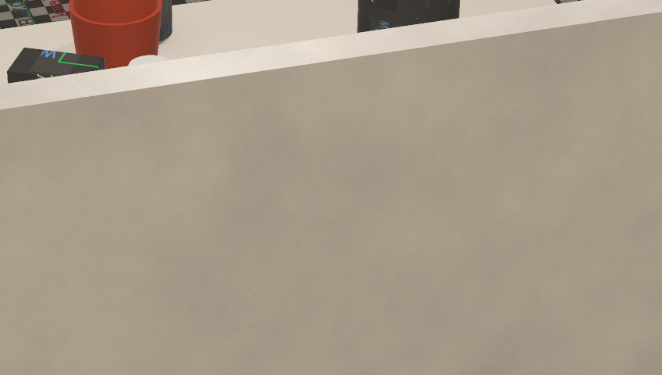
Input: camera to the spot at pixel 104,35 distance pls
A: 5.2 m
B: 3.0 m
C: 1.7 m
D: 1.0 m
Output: C: 1.7 m
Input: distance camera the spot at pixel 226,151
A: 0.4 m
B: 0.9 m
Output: B: 0.9 m
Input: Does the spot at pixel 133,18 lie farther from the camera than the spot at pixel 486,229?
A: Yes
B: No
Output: A: Yes
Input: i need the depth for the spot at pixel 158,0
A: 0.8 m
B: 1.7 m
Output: B: 1.7 m
